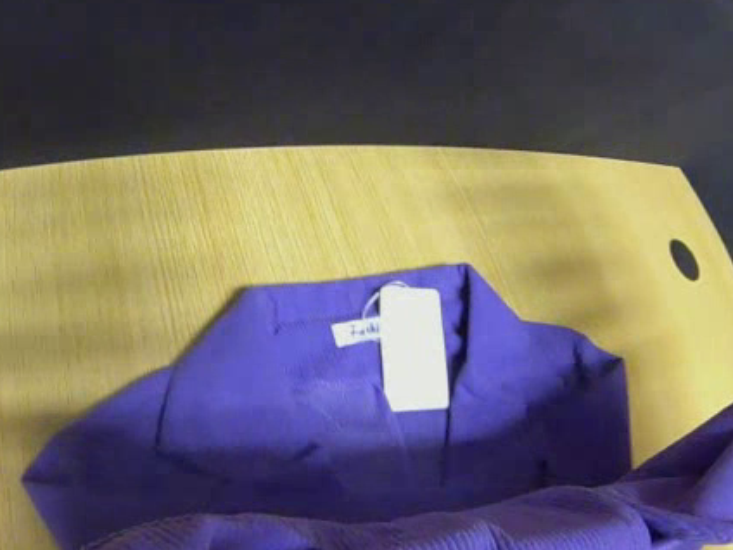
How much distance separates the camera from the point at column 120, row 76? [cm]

Approximately 27.3 cm.

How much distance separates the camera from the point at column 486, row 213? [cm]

Approximately 48.3 cm.

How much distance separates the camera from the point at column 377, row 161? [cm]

Approximately 46.6 cm.

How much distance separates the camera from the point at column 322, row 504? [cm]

Approximately 31.1 cm.

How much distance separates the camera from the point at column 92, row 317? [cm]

Approximately 31.8 cm.

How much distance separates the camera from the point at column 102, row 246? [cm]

Approximately 34.4 cm.

